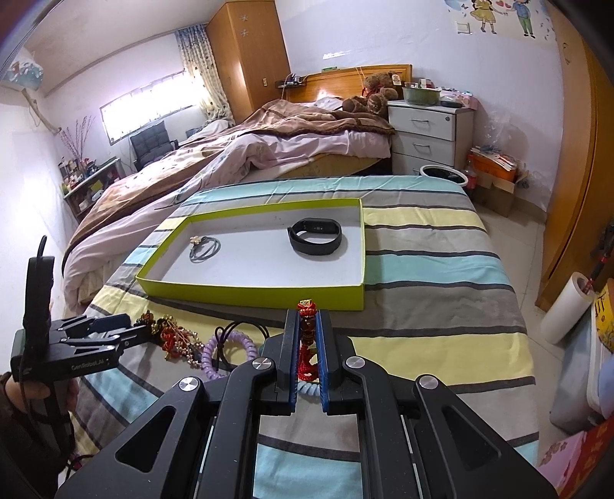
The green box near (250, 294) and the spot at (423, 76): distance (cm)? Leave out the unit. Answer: 175.6
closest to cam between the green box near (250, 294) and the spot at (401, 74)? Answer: green box near (250, 294)
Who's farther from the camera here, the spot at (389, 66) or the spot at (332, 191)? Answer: spot at (389, 66)
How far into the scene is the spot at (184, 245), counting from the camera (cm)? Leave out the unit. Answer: 34.5
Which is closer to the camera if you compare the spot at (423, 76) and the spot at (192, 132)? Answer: spot at (423, 76)
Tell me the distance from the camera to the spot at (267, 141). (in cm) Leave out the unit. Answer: 90.6
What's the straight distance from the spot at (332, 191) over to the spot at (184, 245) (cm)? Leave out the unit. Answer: 26.1
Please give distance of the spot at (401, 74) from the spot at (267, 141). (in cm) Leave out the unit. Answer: 109.9
